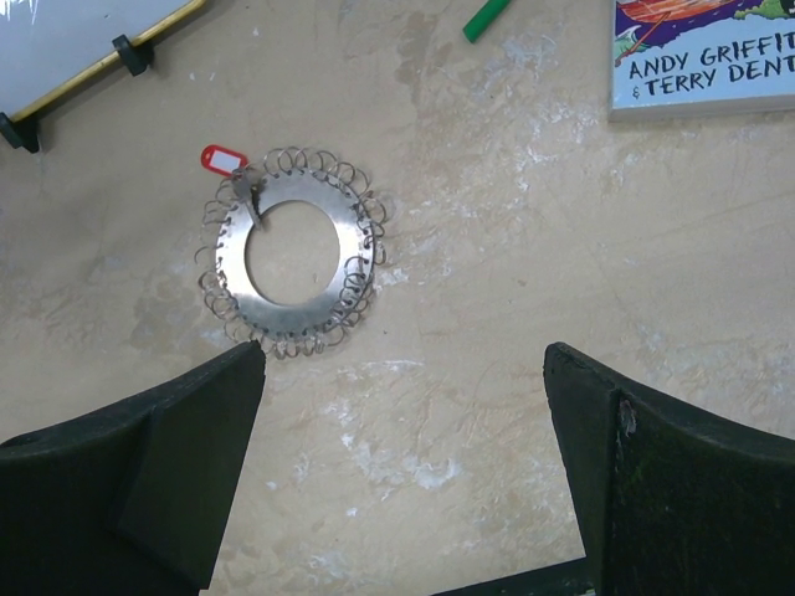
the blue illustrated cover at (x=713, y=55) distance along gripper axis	22.5cm
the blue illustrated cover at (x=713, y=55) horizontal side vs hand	Right
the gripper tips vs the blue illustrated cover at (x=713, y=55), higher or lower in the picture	Lower
